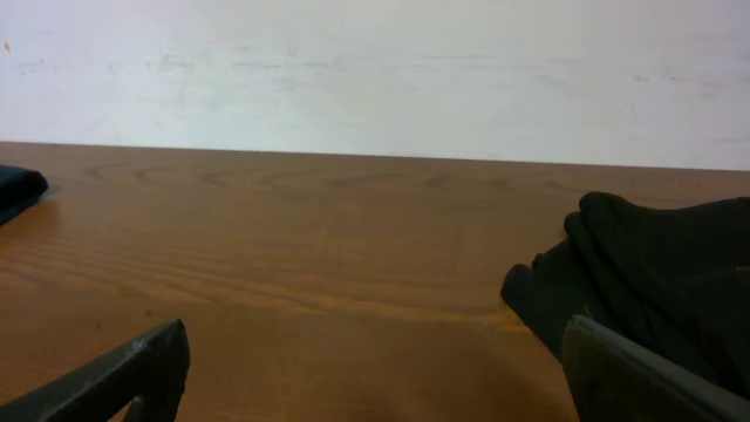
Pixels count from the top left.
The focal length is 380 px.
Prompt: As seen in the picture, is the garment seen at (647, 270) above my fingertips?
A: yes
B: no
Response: A

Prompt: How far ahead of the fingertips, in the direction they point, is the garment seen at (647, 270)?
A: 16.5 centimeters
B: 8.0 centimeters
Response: A

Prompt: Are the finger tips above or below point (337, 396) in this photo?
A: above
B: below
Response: A

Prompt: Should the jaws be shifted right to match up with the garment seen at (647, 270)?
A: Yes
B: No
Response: A

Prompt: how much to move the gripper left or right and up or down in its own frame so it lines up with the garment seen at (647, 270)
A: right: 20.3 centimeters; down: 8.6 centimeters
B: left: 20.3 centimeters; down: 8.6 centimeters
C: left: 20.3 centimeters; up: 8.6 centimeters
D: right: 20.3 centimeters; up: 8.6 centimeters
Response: A

